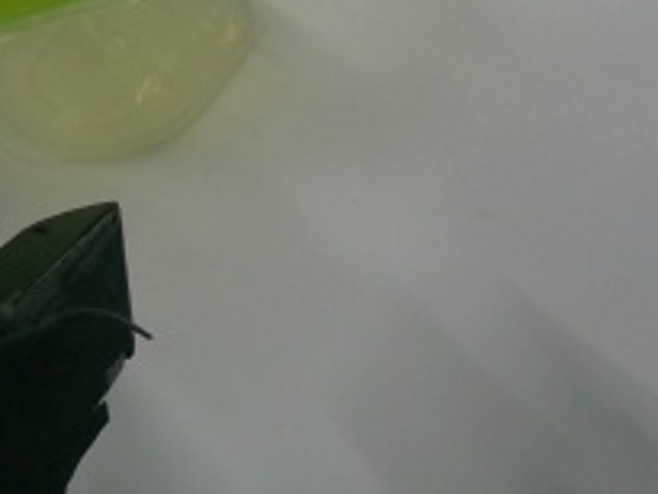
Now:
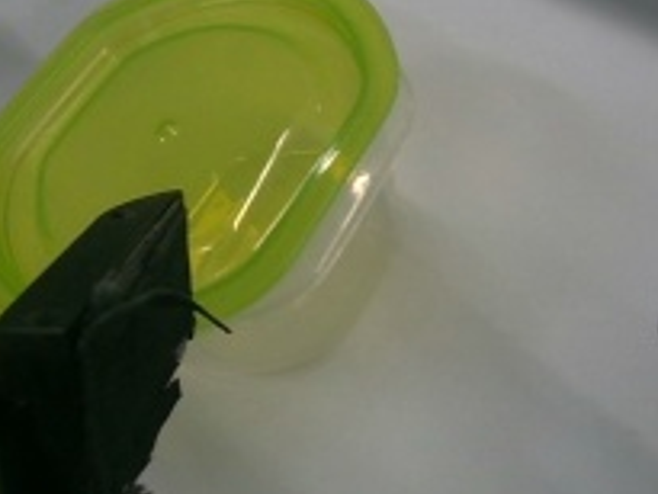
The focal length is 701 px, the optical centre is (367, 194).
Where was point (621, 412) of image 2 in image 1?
[473, 200]
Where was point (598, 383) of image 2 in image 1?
[454, 176]
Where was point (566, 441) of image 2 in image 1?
[419, 226]
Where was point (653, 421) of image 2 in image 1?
[503, 209]
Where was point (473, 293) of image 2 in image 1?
[335, 94]
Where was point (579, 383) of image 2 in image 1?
[435, 176]
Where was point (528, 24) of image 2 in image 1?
out of view
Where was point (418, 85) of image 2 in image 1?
out of view
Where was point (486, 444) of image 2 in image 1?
[338, 230]
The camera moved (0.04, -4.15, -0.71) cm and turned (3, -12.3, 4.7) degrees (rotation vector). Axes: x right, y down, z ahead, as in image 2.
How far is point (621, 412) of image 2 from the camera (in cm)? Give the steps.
Same point in image 1: (473, 200)
Lens distortion: small
Without the rotation = (473, 200) rotated by (-3, 12.3, -4.7) degrees = (637, 223)
Disparity in y = 223 - 412 = -189 px
Pixels from centre = 223 - 194 = 29 px
Depth = (focal length * move down - pixels from centre * move ahead) / disparity = (701 * (-4.15) - 29 * (-0.71)) / (-189) = (-2909.15 - (-20.59)) / (-189) = -2888.56 / (-189) = 15.3 cm
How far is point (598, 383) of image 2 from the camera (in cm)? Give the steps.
Same point in image 1: (454, 176)
Lens distortion: small
Without the rotation = (454, 176) rotated by (-3, 12.3, -4.7) degrees = (613, 199)
Disparity in y = 199 - 383 = -184 px
Pixels from centre = 199 - 194 = 5 px
Depth = (focal length * move down - pixels from centre * move ahead) / disparity = (701 * (-4.15) - 5 * (-0.71)) / (-184) = (-2909.15 - (-3.55)) / (-184) = -2905.6 / (-184) = 15.8 cm
